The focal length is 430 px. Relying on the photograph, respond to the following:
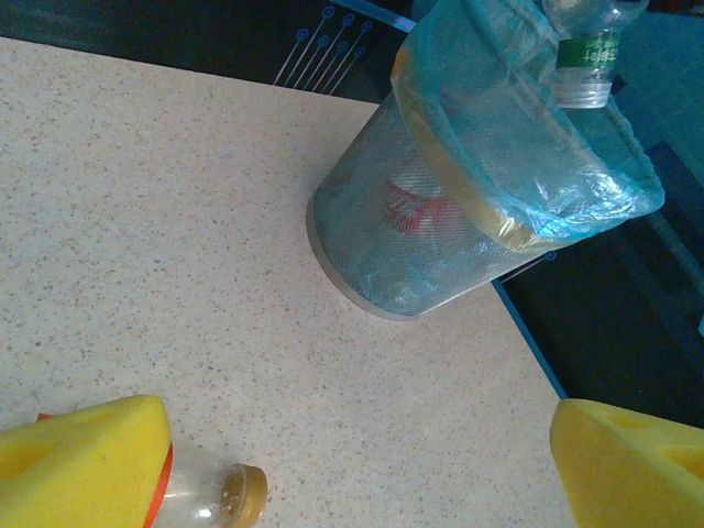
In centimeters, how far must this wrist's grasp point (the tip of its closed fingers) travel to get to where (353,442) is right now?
33.7

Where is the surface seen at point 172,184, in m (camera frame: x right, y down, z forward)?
(-0.179, -0.079, 0.426)

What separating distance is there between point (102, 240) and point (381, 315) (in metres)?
0.294

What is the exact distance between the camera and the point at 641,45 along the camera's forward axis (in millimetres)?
552

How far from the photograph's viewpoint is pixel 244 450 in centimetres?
34.0

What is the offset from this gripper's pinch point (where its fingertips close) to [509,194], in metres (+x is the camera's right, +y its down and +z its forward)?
(0.118, -0.086, 0.229)

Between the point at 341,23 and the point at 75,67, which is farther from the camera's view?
the point at 341,23

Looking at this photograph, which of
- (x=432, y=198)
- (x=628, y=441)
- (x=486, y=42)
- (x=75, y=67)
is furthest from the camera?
(x=75, y=67)

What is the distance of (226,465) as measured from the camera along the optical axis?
31.9 cm

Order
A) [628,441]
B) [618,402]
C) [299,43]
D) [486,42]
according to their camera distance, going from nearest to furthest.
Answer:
[628,441] → [486,42] → [299,43] → [618,402]

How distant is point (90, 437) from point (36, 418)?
26.8 centimetres

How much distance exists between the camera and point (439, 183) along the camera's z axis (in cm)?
35.7

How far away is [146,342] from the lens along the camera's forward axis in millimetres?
337

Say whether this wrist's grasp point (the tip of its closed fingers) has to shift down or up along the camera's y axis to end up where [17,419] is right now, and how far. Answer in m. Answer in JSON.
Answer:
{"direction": "down", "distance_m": 0.065}

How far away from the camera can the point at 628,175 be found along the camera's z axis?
1.383ft

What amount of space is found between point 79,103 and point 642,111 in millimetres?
667

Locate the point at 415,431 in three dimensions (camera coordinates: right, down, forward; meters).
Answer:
(0.067, 0.178, 0.452)

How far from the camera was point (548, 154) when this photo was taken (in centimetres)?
29.4

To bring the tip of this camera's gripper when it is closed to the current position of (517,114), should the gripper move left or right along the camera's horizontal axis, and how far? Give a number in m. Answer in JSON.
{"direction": "right", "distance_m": 0.113}

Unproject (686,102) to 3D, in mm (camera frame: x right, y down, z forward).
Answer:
(418, -200, 528)

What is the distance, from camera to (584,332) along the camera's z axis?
0.650m

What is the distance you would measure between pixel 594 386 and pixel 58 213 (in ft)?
2.362

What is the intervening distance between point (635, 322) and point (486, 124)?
45.8cm

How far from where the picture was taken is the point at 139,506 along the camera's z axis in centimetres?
8.3

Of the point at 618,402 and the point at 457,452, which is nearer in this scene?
the point at 457,452

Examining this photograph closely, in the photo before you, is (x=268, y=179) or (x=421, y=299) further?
(x=268, y=179)

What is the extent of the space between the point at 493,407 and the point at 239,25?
0.563m
